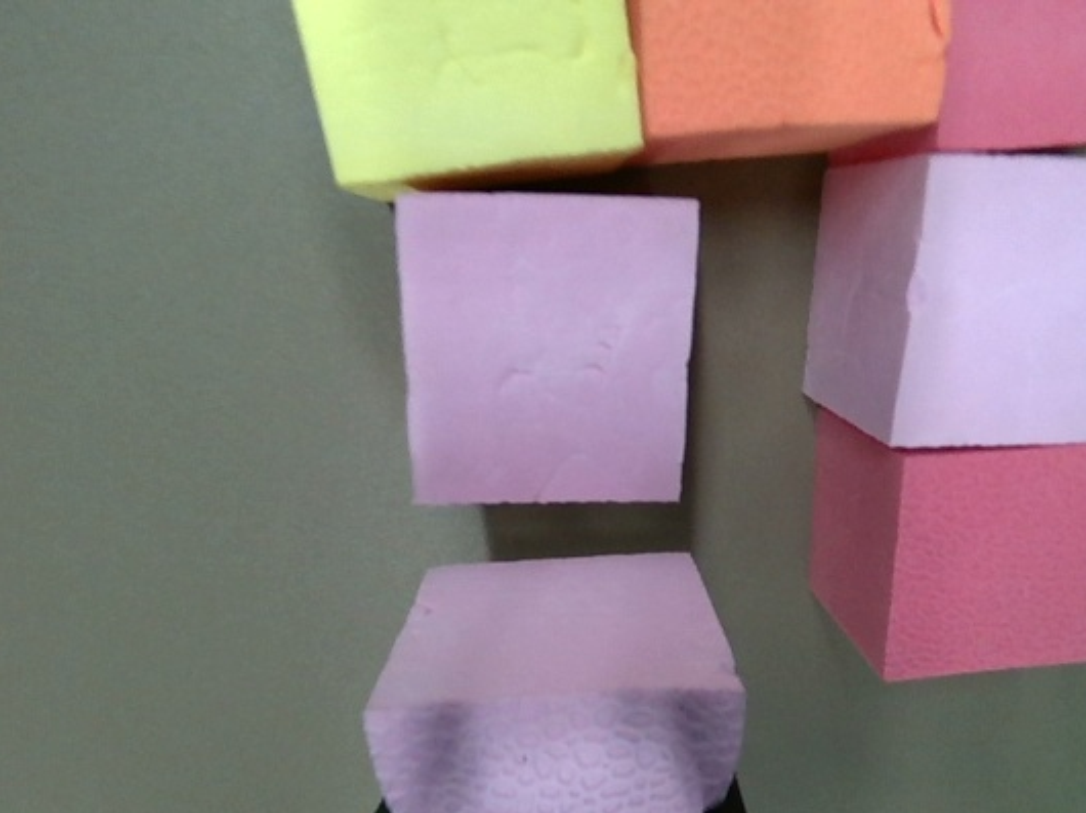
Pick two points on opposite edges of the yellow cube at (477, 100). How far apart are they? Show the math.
Actual size ≈ 5.8 cm
Opposite edges: (316, 100), (638, 100)
Apparent size = 638 - 316 = 322 px
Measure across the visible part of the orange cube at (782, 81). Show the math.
Actual size ≈ 5.8 cm
Opposite edges: (640, 81), (941, 81)
Apparent size = 941 - 640 = 301 px
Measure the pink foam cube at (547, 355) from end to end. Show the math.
Actual size ≈ 6.2 cm
Opposite edges: (547, 195), (547, 500)
Apparent size = 500 - 195 = 305 px
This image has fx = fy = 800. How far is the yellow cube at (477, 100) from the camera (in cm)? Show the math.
Distance from the camera = focal length × actual size / apparent size = 800 × 5.8 / 322 = 14.4 cm
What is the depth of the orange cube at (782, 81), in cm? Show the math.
Distance from the camera = focal length × actual size / apparent size = 800 × 5.8 / 301 = 15.4 cm
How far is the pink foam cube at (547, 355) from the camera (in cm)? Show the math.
Distance from the camera = focal length × actual size / apparent size = 800 × 6.2 / 305 = 16.3 cm
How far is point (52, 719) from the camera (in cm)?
23.9
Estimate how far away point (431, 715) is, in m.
0.122
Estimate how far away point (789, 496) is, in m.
0.245
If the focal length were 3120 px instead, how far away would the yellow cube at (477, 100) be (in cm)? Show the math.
Distance from the camera = focal length × actual size / apparent size = 3120 × 5.8 / 322 = 56.2 cm
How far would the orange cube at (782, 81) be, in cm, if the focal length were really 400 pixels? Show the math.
Distance from the camera = focal length × actual size / apparent size = 400 × 5.8 / 301 = 7.7 cm
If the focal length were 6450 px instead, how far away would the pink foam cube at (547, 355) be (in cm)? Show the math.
Distance from the camera = focal length × actual size / apparent size = 6450 × 6.2 / 305 = 131.1 cm
